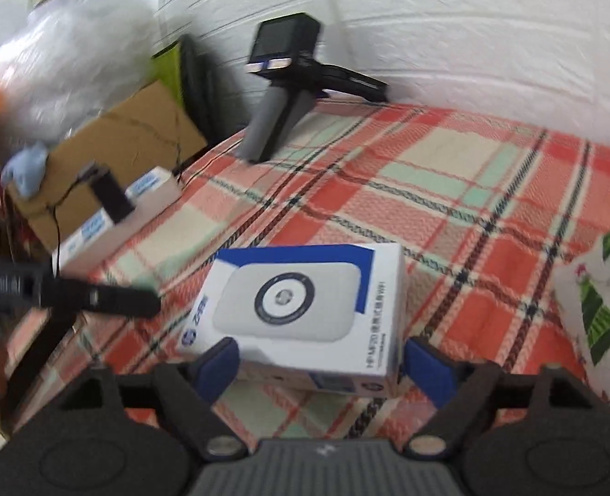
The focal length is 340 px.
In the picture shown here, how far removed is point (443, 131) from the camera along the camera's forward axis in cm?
31.1

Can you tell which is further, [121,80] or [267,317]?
[121,80]

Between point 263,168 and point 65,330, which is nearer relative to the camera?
point 65,330

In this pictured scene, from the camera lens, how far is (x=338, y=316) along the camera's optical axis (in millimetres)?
140

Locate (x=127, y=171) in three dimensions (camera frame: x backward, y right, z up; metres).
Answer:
(-0.483, -0.280, 0.123)

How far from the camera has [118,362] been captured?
0.719ft

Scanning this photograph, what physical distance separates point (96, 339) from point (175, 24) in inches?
27.84

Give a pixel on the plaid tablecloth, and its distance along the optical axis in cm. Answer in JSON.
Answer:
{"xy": [479, 204], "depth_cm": 22.4}

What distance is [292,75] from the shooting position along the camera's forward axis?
34.8 centimetres

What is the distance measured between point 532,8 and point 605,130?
144 mm

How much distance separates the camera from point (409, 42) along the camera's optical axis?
349mm

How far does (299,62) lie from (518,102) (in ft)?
0.793

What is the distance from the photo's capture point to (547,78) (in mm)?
258

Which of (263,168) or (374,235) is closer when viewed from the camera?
(374,235)

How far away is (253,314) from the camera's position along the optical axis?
154mm

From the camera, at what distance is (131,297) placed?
0.155 meters

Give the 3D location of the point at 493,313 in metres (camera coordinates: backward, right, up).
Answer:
(-0.162, 0.100, -0.034)

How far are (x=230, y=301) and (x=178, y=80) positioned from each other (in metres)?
0.592
